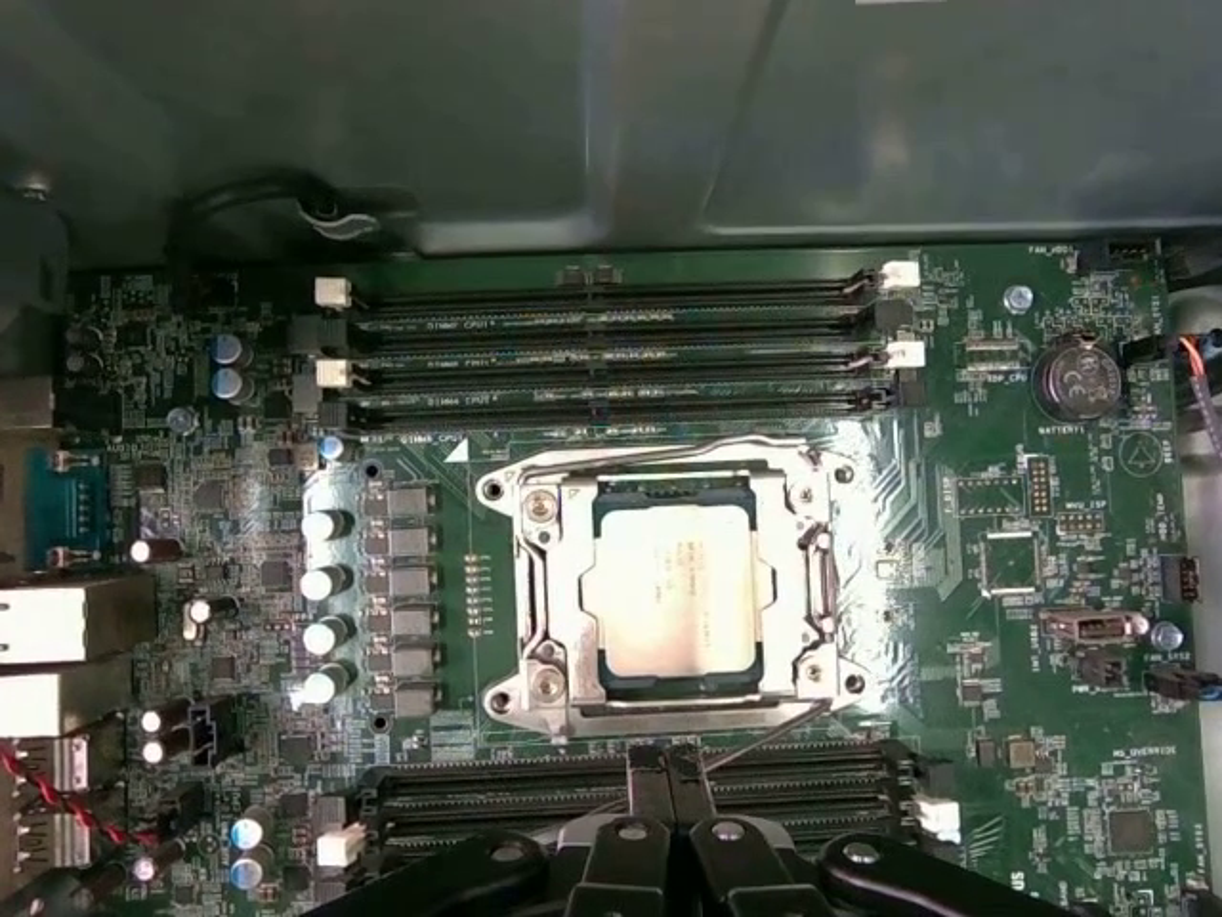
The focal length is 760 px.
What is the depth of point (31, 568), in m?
0.19
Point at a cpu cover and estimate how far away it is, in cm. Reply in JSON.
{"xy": [554, 612], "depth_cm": 19.4}
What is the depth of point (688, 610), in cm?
19.4
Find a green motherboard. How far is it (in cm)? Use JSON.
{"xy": [1032, 572], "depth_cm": 20.5}
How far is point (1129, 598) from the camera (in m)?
0.21
